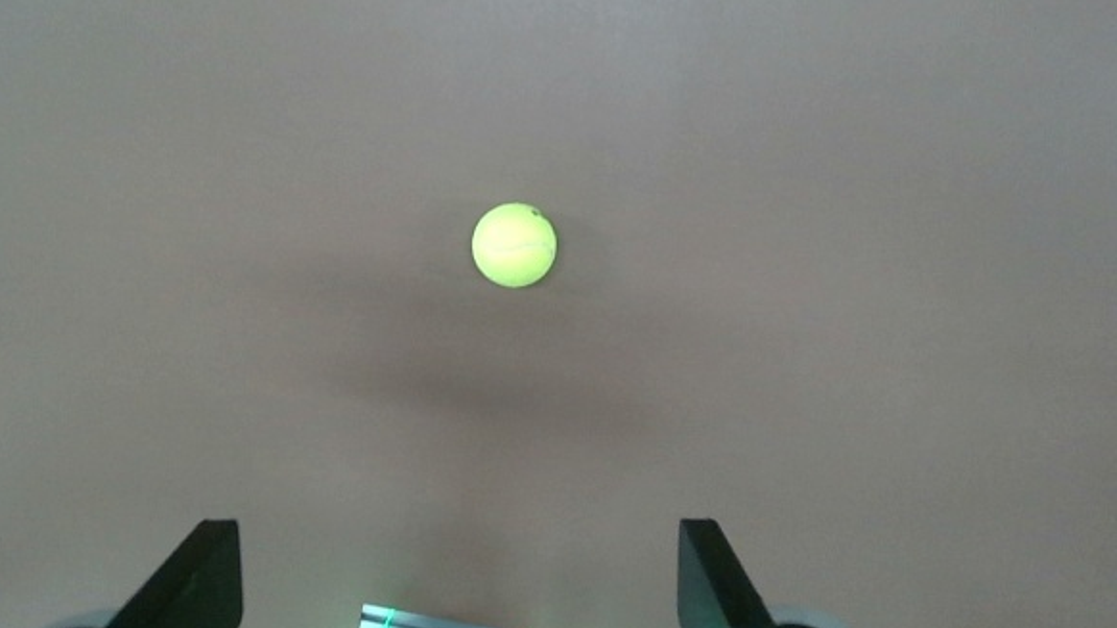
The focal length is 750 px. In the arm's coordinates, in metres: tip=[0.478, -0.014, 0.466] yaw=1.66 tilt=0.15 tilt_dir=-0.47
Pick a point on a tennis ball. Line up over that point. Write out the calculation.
Tennis ball: at (513, 237)
Going straight down, the gripper lands at: (539, 211)
Gap right in the image ≈ -0.020 m
Gap up in the image ≈ -0.016 m
Image right, in the arm's axes = (cos(yaw), sin(yaw)) = (cos(1.66), sin(1.66)) = (-0.089, 0.996)
Image up, in the arm's axes = (-sin(yaw), cos(yaw)) = (-0.996, -0.089)
Move = gap right × image right + gap up × image up = -0.020 × (-0.089, 0.996) + (-0.016) × (-0.996, -0.089) = (0.018, -0.018) m
Target = tip + move = (0.478, -0.014) + (0.018, -0.018) = (0.496, -0.032) m
Distance to move = √(0.018² + (-0.018)²) = 0.025 m
Already lined up (within 0.02 m)? 0.025 ≥ 0.02, so no
